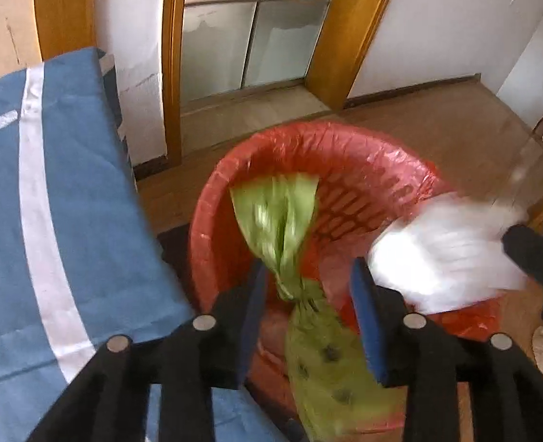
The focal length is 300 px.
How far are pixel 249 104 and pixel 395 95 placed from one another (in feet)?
3.56

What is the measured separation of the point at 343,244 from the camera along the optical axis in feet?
1.13

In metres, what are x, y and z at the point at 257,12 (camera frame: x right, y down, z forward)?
(-0.093, -0.916, 1.077)

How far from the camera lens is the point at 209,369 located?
7.1 cm

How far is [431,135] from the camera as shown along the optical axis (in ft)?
5.54

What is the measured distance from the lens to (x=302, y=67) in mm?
1536

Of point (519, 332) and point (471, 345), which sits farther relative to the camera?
point (519, 332)

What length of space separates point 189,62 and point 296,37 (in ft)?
1.92

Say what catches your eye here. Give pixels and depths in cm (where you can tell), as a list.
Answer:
- white bag (441, 256)
- blurred green wrapper (311, 314)
- red plastic bag (359, 165): 31.2 cm

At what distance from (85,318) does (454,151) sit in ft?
6.78

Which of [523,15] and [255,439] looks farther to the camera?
[523,15]

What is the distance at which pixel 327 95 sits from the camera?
1533mm

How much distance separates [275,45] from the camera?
129.9cm

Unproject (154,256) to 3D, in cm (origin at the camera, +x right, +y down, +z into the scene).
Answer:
(-7.4, 2.3, 17.5)

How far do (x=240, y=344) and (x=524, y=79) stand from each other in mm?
5218

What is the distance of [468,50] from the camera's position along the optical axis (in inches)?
75.17

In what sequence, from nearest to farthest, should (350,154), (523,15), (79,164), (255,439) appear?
(255,439)
(79,164)
(350,154)
(523,15)

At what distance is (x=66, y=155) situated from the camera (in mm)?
201
